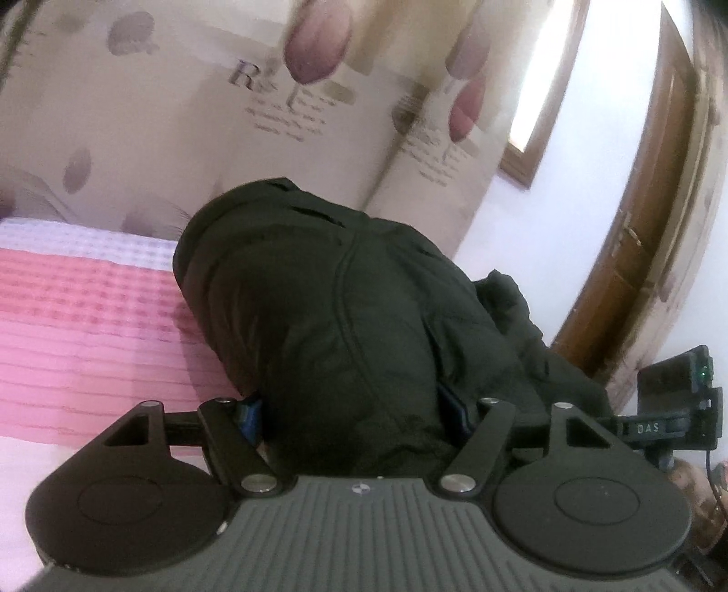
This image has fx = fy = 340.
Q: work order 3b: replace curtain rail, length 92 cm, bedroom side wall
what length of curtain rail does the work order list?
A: the work order lists a curtain rail length of 92 cm.
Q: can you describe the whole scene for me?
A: a black gripper is in the foreground with a bulky dark fabric item between its jaws. behind it there's a pink and white checked surface and a pale curtain printed with reddish shapes and some writing. on the right there's a white wall with a brown wooden door.
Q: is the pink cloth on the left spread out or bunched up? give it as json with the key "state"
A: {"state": "spread out"}
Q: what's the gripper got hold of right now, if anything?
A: a dark, puffy fabric item, maybe a bag
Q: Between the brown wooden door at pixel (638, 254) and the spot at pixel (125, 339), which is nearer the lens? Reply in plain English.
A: Looking at the spot at pixel (125, 339) and the brown wooden door at pixel (638, 254), the camera sits closer to the spot at pixel (125, 339).
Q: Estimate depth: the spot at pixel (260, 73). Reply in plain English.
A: The z-distance from the camera to the spot at pixel (260, 73) is 0.425 m.
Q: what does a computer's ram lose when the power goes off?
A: the data stored in it
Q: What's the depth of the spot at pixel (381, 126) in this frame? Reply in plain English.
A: The range from the camera to the spot at pixel (381, 126) is 0.524 m.
